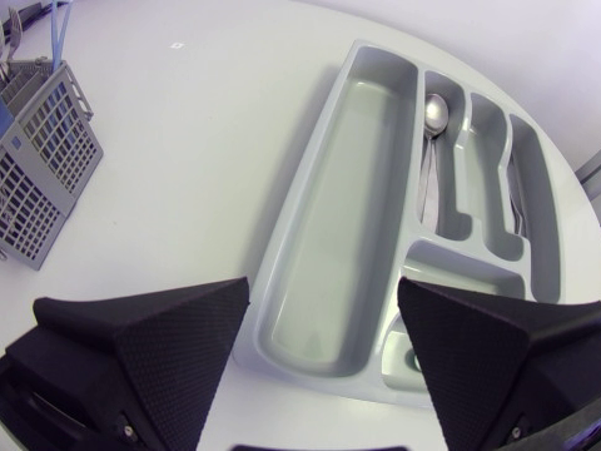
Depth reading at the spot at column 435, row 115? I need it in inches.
11.7

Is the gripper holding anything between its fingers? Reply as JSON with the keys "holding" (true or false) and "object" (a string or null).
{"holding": false, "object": null}

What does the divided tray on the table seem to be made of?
It seems to be made of smooth grey plastic.

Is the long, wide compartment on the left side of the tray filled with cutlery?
No, that compartment is empty.

